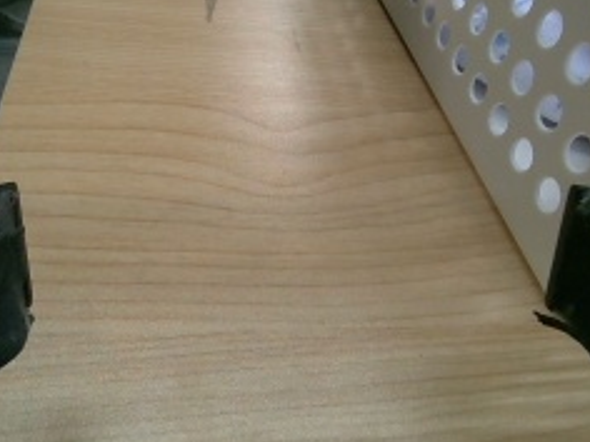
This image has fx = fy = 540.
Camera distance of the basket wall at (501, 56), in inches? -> ~6.4 inches
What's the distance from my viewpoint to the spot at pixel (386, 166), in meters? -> ~0.179 meters
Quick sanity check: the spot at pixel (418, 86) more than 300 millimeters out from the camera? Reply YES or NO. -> NO
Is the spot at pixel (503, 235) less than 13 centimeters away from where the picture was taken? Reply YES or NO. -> NO
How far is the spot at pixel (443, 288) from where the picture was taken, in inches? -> ~6.0 inches
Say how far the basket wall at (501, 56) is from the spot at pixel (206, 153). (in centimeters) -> ~9.2 centimeters
